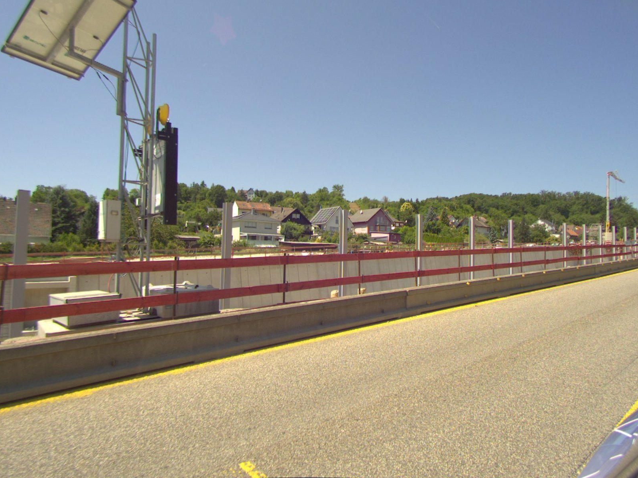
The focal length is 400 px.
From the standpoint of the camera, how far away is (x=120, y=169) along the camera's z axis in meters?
6.38

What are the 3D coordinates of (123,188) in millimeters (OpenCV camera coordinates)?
(-3217, -804, 6403)

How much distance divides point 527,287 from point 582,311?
3.06m

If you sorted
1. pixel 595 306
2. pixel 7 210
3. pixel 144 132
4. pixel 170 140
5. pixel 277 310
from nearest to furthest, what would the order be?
pixel 170 140 < pixel 144 132 < pixel 595 306 < pixel 277 310 < pixel 7 210

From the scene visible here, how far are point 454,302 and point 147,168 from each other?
6742 mm

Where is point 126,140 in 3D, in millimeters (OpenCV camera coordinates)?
(-3153, -1557, 6379)

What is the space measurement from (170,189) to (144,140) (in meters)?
1.18

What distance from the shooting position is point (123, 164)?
6.40 m

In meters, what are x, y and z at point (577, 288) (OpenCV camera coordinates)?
(7.50, 1.38, 11.71)

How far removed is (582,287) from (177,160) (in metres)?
11.9

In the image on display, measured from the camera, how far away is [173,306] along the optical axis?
31700 millimetres

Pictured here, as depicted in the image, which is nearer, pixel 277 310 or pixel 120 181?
pixel 120 181

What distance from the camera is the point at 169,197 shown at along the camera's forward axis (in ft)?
20.5

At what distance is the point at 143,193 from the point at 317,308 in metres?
35.9

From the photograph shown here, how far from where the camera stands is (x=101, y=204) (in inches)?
248

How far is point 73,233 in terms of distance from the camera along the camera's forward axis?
6561 cm

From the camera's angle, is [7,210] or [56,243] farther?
[7,210]

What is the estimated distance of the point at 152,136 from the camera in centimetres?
659

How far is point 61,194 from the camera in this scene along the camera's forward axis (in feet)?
216

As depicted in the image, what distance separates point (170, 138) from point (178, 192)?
2.78 feet

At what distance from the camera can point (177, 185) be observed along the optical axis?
20.9 ft

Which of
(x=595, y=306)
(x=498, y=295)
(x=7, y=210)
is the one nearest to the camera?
(x=595, y=306)

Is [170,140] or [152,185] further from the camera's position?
[152,185]
